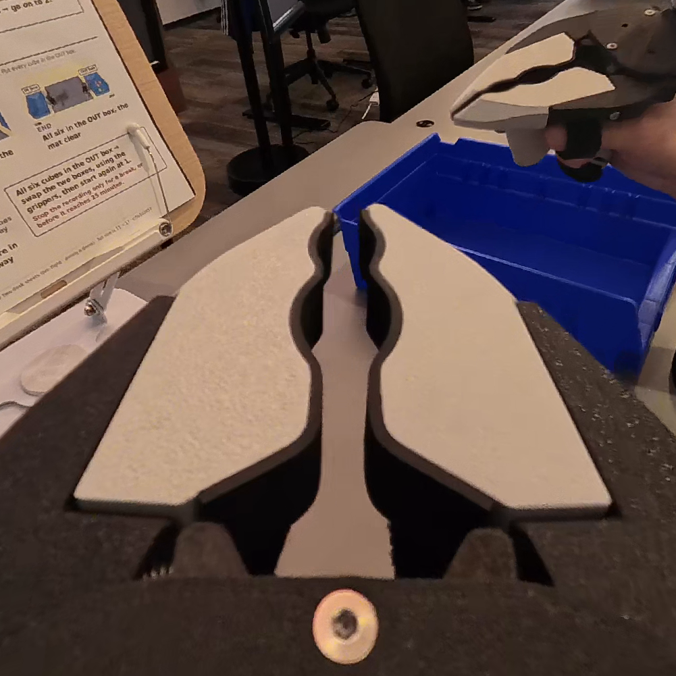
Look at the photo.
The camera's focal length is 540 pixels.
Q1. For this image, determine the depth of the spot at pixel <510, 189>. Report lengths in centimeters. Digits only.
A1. 61.3

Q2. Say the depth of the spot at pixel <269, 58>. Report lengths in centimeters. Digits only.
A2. 103.5

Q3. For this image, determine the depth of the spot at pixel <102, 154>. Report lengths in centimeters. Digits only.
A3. 42.7

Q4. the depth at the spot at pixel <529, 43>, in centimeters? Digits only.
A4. 32.2

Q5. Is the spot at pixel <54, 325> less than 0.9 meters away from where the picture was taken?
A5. yes

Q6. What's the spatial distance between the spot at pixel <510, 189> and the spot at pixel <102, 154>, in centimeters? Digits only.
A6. 43.7

